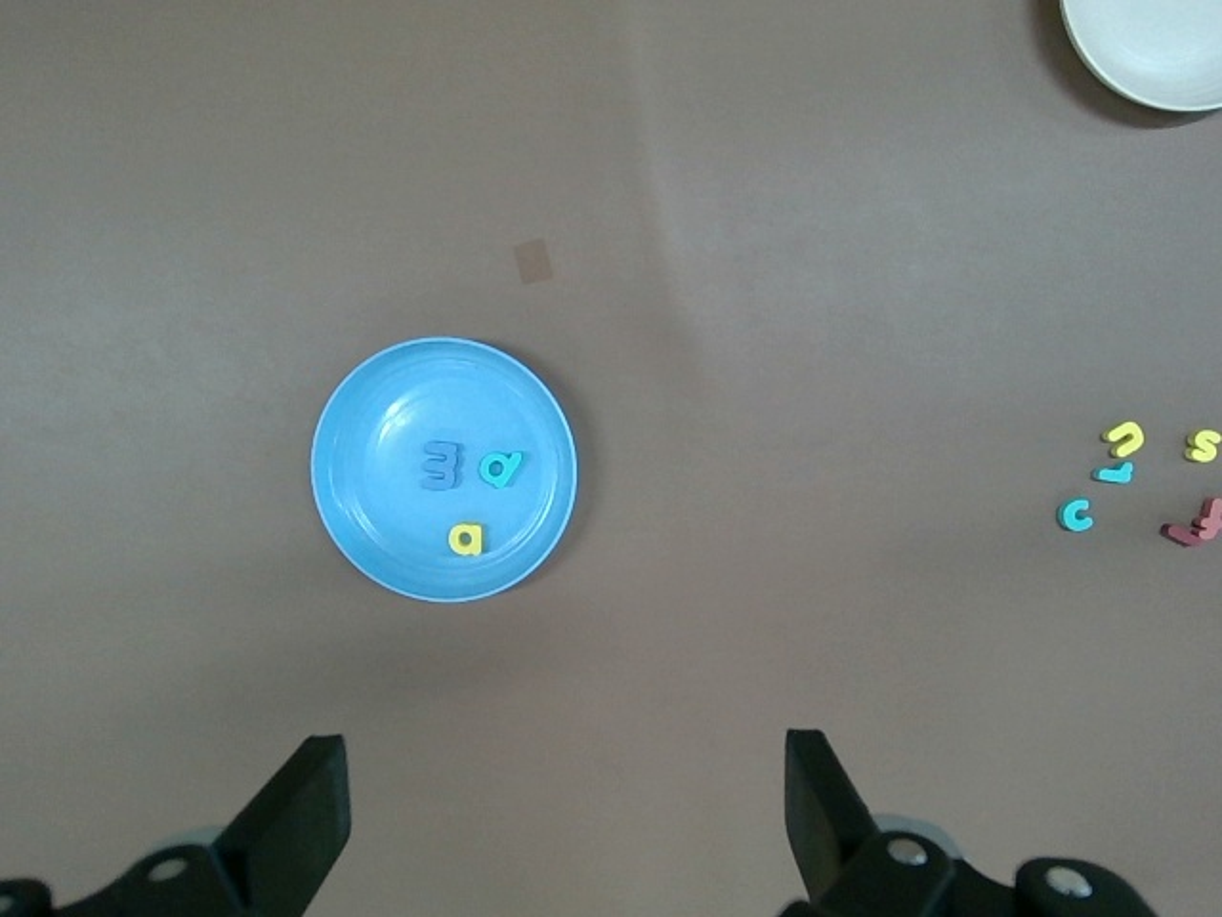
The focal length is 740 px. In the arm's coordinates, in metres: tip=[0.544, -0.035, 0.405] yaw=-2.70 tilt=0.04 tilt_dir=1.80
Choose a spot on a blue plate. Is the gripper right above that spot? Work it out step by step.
Blue plate: pixel (443, 463)
Where the gripper would land: (608, 479)
Offset right in the image ≈ -0.125 m
Offset up in the image ≈ 0.016 m
Image right, in the arm's axes = (cos(yaw), sin(yaw)) = (cos(-2.70), sin(-2.70)) = (-0.904, -0.427)
Image up, in the arm's axes = (-sin(yaw), cos(yaw)) = (0.427, -0.904)
Move = offset right * image right + offset up * image up = -0.125 * (-0.904, -0.427) + 0.016 * (0.427, -0.904) = (0.120, 0.039) m
Goal = tip + move = (0.544, -0.035) + (0.120, 0.039) = (0.664, 0.004) m
Length of the move = sqrt(0.120^2 + 0.039^2) = 0.126 m
Lined up (within 0.02 m)? 0.126 >= 0.02, so no
